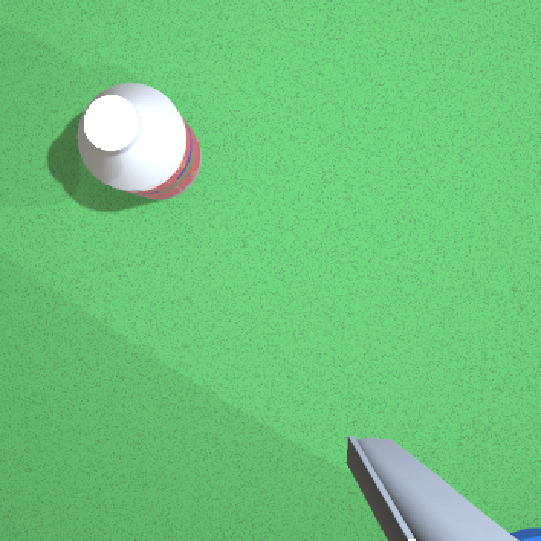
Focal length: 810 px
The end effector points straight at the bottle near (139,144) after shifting 1.3 centimeters right and 2.9 centimeters up.
